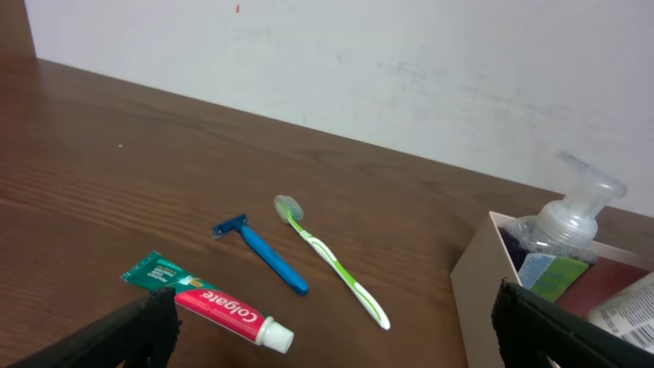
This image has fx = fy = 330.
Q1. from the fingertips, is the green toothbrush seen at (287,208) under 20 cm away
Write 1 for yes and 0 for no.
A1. 0

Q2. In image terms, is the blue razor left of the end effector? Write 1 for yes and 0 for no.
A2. 1

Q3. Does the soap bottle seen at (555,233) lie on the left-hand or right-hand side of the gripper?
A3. right

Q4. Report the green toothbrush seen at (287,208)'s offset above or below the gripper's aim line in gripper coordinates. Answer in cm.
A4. 12.0 cm down

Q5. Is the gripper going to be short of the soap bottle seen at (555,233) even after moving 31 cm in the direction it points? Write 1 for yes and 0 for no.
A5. 0

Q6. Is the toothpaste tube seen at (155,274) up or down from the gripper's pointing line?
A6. down

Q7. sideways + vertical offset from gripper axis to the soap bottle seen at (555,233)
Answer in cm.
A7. 18.9 cm right / 8.5 cm down

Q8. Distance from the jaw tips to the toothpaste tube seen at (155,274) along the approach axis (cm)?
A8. 14.1 cm

